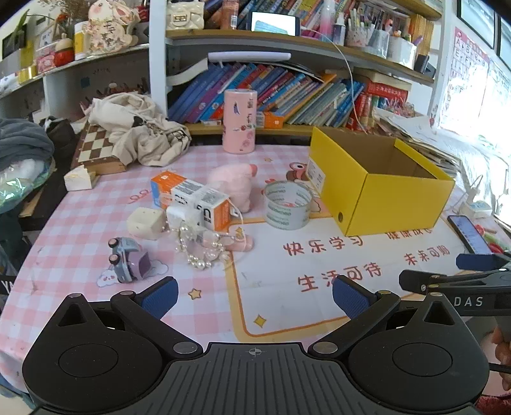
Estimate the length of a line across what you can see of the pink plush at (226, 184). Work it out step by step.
Physical size ≈ 7.4 cm
Endpoints: (207, 181), (251, 189)
Size in pixels = √((251 − 207)² + (189 − 181)²) = 45 px
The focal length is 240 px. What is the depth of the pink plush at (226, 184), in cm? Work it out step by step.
Distance from the camera = focal length × physical size ÷ size in pixels = 240 × 7.4 ÷ 45 = 39.5 cm
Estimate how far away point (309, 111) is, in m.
0.721
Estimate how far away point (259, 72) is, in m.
0.623
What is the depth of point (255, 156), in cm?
60.3
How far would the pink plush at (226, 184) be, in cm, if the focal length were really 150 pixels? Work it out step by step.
Distance from the camera = focal length × physical size ÷ size in pixels = 150 × 7.4 ÷ 45 = 24.7 cm
